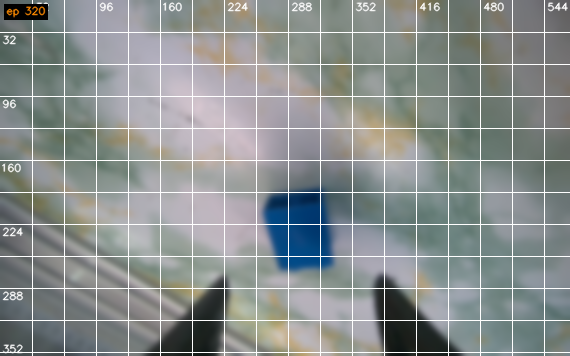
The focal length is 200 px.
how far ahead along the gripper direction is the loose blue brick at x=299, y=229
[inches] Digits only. 0.7
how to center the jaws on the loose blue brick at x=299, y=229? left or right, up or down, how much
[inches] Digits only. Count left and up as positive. (0.0, 0.7)
